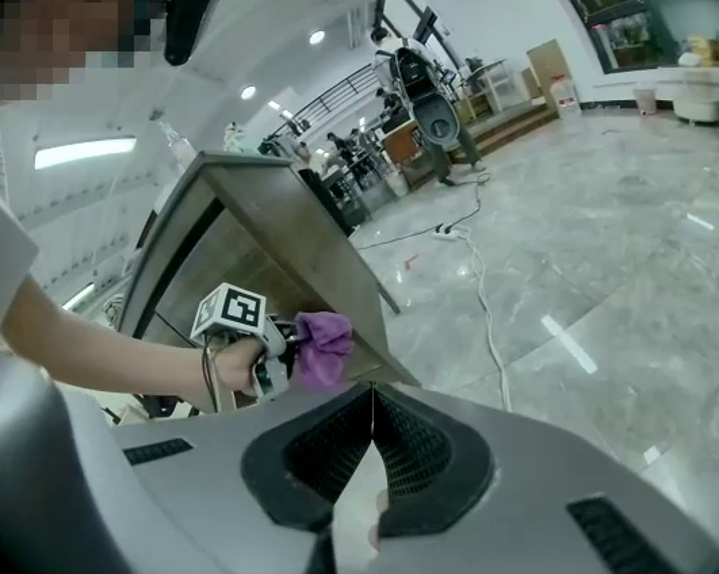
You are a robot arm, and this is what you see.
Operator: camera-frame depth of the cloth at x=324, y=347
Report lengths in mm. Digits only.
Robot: 352
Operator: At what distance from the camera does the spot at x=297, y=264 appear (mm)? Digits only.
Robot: 350
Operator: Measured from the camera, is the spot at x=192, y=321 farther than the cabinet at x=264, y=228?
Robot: yep
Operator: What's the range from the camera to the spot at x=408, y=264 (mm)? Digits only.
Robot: 1174
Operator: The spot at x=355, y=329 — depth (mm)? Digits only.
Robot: 415
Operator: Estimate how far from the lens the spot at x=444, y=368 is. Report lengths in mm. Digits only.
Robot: 580
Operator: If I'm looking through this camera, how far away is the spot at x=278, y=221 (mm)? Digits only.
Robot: 368
